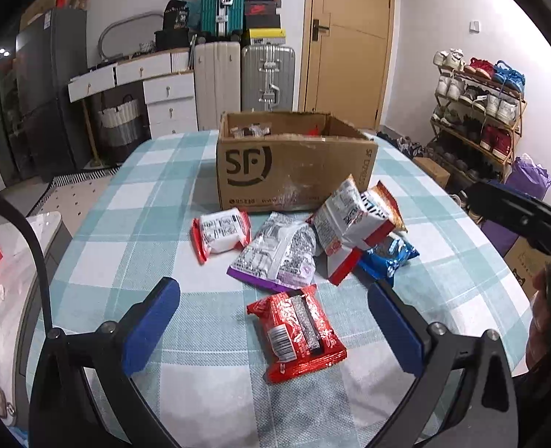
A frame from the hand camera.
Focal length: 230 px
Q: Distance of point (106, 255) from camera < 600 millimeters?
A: yes
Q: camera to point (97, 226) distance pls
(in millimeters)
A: 306 millimeters
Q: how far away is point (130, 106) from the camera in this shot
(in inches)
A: 55.3 inches
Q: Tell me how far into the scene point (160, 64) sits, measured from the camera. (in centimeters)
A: 122.0 centimeters
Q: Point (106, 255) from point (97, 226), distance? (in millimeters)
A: 86 millimeters
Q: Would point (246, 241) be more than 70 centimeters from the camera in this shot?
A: no
